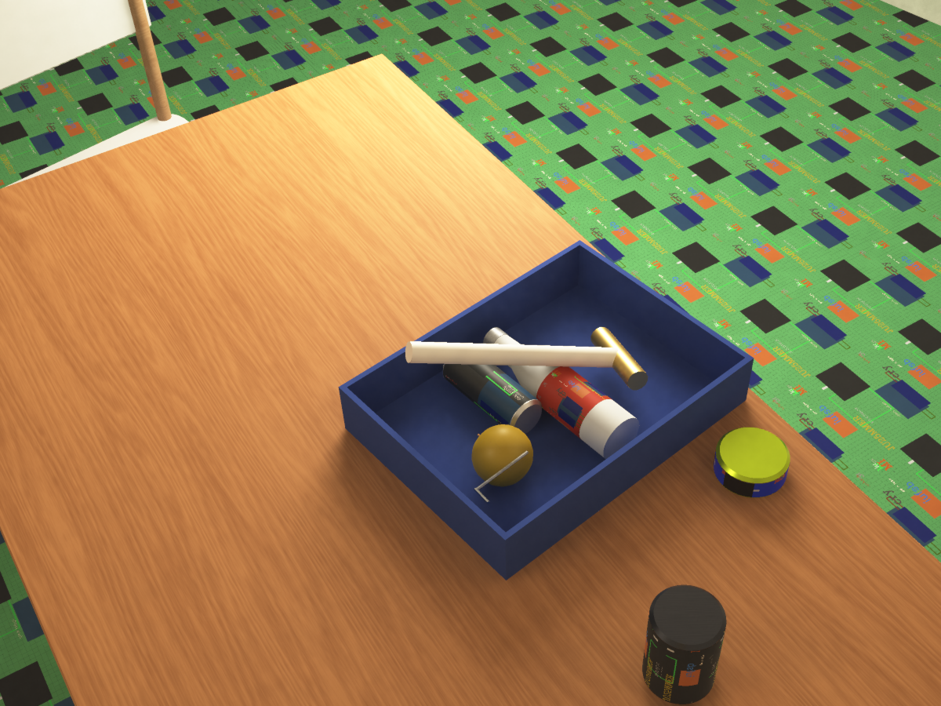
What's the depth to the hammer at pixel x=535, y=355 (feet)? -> 4.7
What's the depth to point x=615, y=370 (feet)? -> 4.8
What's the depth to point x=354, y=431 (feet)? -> 4.8
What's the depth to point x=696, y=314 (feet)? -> 8.7
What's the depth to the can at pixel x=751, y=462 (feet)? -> 4.6
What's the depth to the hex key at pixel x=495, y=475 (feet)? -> 4.5
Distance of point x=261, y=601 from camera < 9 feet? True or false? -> true
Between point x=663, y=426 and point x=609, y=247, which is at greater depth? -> point x=609, y=247
